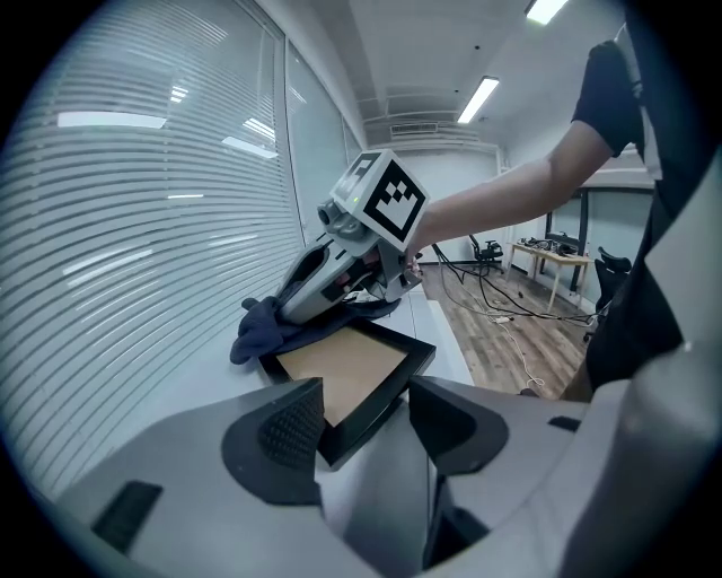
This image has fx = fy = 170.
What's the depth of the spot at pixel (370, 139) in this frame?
233.9 cm
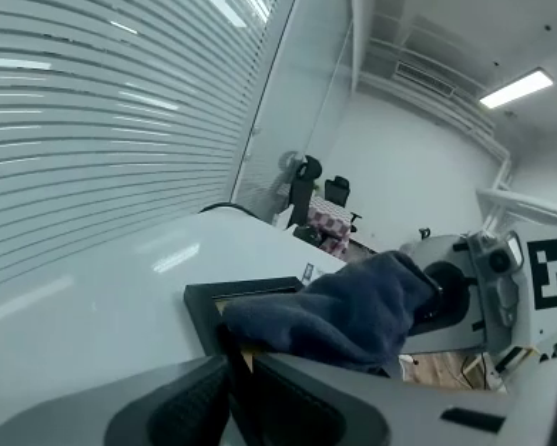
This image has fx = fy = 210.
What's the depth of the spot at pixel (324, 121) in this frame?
182.3 cm
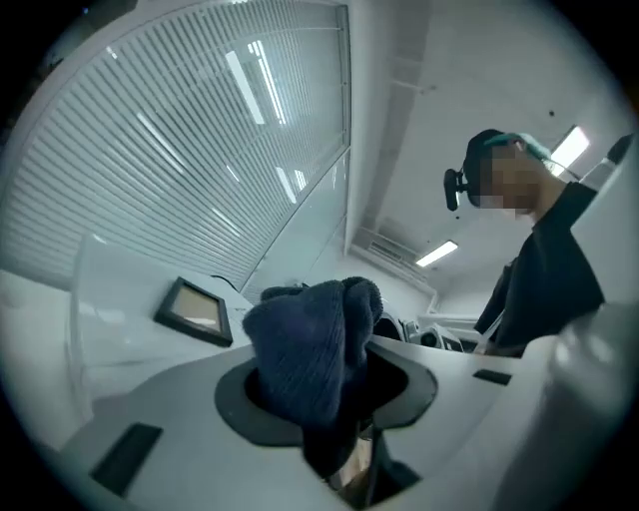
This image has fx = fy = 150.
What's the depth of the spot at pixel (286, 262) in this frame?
123.9 cm
